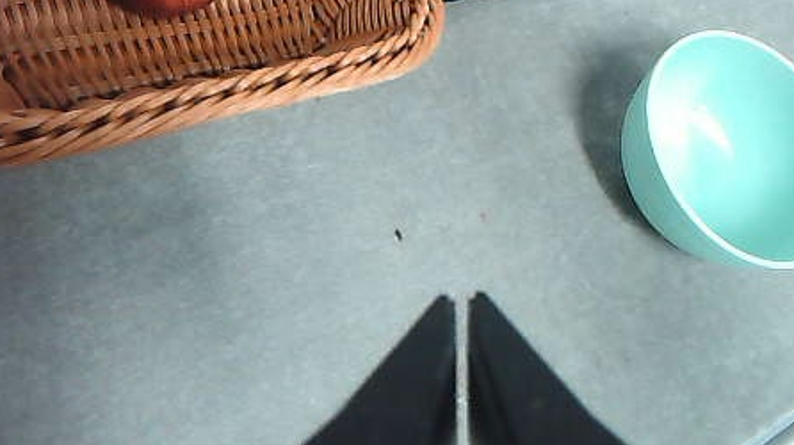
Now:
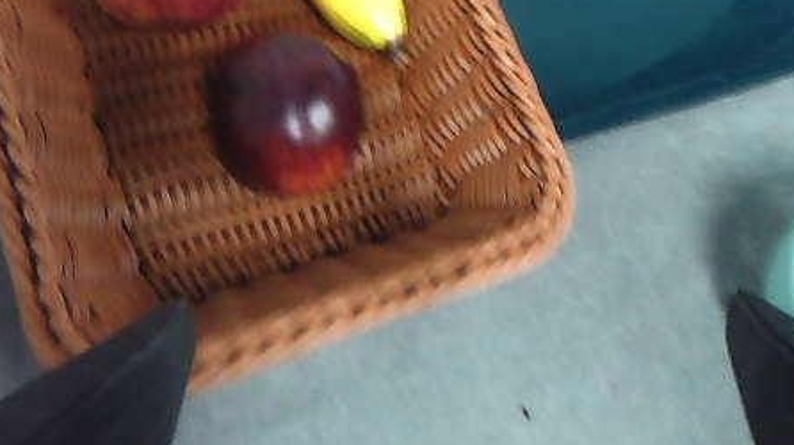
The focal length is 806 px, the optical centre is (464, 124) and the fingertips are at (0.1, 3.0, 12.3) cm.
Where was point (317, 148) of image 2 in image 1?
out of view
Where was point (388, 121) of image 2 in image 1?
out of view
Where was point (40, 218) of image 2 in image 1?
out of view
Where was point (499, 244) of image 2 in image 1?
[368, 51]
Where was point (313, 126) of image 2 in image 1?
out of view
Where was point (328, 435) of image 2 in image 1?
[200, 243]
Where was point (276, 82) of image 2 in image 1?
out of view
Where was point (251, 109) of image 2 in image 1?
out of view
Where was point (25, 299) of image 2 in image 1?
out of view
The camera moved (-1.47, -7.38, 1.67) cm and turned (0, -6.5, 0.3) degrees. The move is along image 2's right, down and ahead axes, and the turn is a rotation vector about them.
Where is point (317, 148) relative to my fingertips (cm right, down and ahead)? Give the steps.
In image 1: out of view, so can't triangulate
Depth by eye: about 29.7 cm
Right of the camera = (x - centre x) * depth / focal length = (317 - 464) * 29.7 / 806 = -5.4 cm
Down from the camera = (y - centre y) * depth / focal length = (148 - 124) * 29.7 / 806 = 0.9 cm
Offset = (right, down, depth) - fingertips = (-5.4, 0.9, 29.7) - (0.1, 3.0, 12.3) = (-5.5, -2.1, 17.4) cm
Between the fingers? no
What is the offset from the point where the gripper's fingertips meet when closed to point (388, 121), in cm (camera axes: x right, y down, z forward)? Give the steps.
In image 1: out of view, so can't triangulate
Depth by eye: about 36.5 cm
Right of the camera = (x - centre x) * depth / focal length = (388 - 464) * 36.5 / 806 = -3.4 cm
Down from the camera = (y - centre y) * depth / focal length = (121 - 124) * 36.5 / 806 = -0.1 cm
Offset = (right, down, depth) - fingertips = (-3.4, -0.1, 36.5) - (0.1, 3.0, 12.3) = (-3.5, -3.1, 24.2) cm
Between the fingers? no
